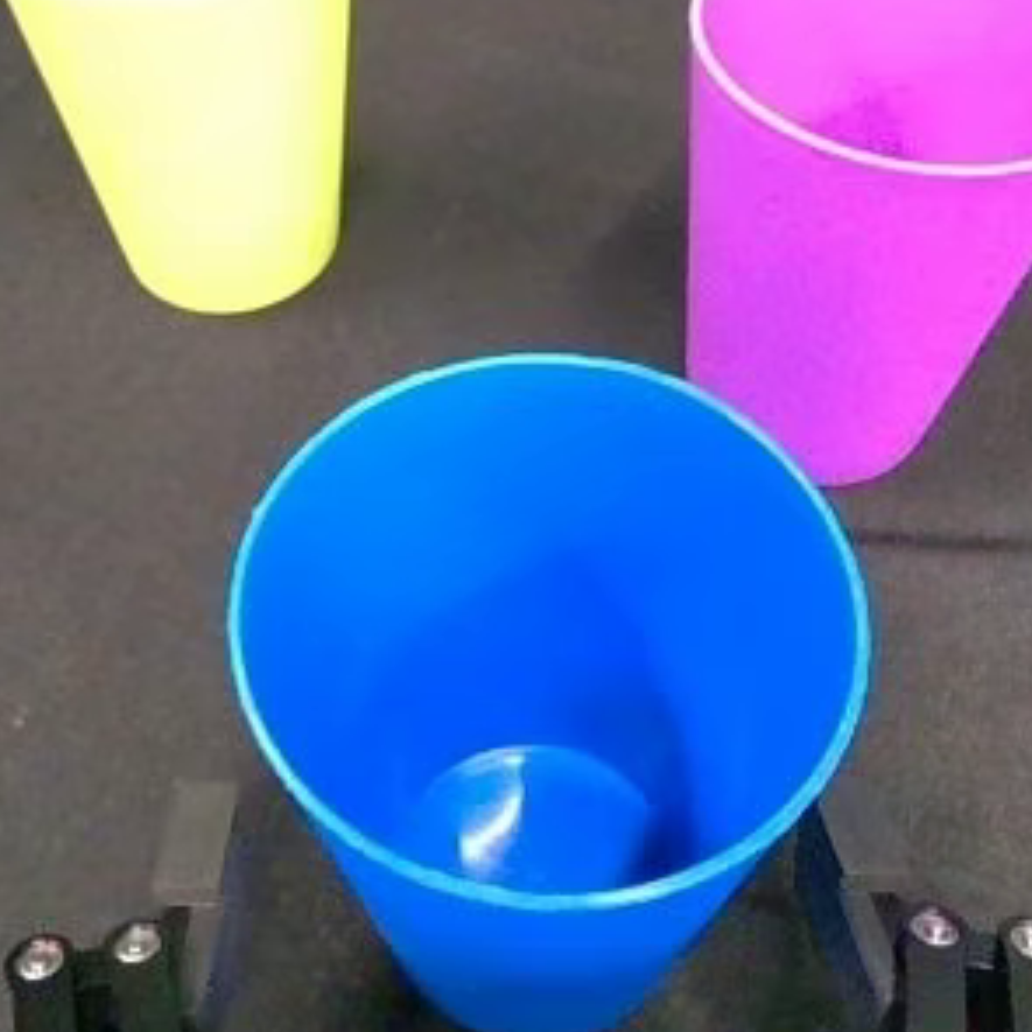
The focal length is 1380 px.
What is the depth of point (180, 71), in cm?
22.0
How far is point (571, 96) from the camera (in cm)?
31.8
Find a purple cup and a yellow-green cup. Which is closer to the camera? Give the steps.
Purple cup: pixel (893, 218), depth ≈ 18.3 cm
Yellow-green cup: pixel (194, 43), depth ≈ 21.6 cm
Depths: 18.3 < 21.6
Closer: purple cup
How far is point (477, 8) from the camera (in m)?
0.34
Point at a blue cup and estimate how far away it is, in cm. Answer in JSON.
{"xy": [543, 676], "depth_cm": 18.5}
